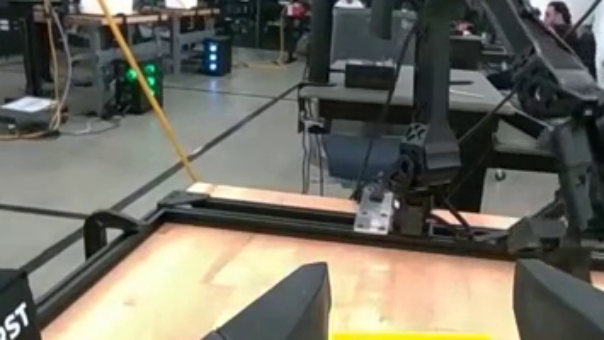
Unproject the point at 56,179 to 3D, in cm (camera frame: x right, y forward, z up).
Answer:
(-138.1, 333.5, -5.6)

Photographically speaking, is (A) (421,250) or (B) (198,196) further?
(B) (198,196)

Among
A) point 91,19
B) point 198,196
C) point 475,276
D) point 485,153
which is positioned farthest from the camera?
point 91,19

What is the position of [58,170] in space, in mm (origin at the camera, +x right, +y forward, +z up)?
(-1425, 3466, -8)

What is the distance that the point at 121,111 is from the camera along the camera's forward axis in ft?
16.149

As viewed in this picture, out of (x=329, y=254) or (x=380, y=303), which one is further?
(x=329, y=254)

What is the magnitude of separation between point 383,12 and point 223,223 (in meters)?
0.574

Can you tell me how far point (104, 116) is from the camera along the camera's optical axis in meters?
4.755

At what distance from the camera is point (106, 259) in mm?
696

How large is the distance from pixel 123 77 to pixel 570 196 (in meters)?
4.798

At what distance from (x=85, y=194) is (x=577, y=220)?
297.9 cm

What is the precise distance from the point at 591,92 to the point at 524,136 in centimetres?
70.2

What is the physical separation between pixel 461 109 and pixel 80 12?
4132mm

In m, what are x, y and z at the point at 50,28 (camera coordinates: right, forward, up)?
(-1.802, 4.257, 1.027)

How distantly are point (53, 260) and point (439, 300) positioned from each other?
2153 millimetres

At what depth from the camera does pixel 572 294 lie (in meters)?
0.081

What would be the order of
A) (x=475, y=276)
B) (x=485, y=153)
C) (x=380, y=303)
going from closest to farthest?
1. (x=380, y=303)
2. (x=475, y=276)
3. (x=485, y=153)

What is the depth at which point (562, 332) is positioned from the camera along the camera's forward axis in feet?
0.262

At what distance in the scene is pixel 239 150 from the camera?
12.380ft

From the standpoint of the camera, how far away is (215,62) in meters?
5.817

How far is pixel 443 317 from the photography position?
0.618 meters

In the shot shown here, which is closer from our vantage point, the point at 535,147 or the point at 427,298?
the point at 427,298

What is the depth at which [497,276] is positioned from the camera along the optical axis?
2.354ft
